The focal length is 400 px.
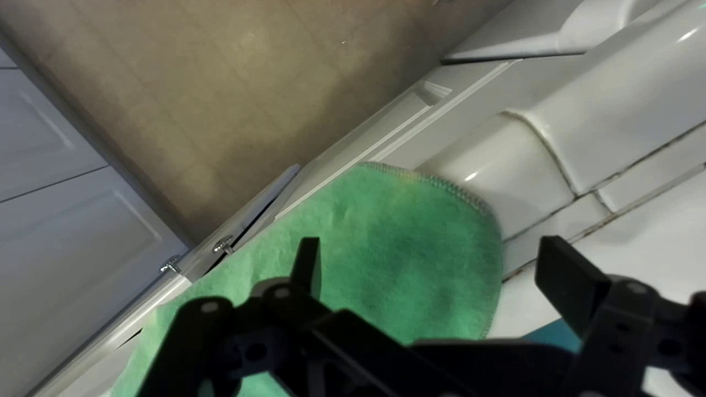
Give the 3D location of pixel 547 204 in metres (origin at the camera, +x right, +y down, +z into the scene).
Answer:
(0.083, 0.002, 0.175)

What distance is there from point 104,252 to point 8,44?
67.2 cm

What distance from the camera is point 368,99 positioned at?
3.550ft

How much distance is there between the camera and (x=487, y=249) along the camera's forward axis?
0.174m

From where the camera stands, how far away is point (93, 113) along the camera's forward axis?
1.165 metres

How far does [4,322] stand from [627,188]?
0.846 metres

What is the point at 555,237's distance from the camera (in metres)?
0.151

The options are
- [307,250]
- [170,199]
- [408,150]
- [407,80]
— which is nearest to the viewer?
[307,250]

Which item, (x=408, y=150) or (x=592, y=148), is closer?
(x=592, y=148)

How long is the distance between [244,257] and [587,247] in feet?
0.554

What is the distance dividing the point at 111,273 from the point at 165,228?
0.263 m

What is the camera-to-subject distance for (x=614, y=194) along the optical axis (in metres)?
0.172

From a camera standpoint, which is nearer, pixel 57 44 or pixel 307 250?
pixel 307 250

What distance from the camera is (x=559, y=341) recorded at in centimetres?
19.7

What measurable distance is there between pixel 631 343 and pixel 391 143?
338 millimetres

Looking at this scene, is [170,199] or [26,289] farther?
[170,199]

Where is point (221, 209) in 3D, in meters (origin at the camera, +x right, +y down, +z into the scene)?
(-0.408, 0.028, 1.221)

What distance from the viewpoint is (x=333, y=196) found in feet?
0.678

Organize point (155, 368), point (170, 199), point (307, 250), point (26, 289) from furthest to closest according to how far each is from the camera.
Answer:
point (170, 199) > point (26, 289) > point (307, 250) > point (155, 368)

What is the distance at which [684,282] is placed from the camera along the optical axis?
0.594 feet

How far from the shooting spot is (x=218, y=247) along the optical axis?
0.476 metres

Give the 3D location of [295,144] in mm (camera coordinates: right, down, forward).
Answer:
(-172, -159, 1140)

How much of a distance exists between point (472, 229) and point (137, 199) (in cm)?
113.2
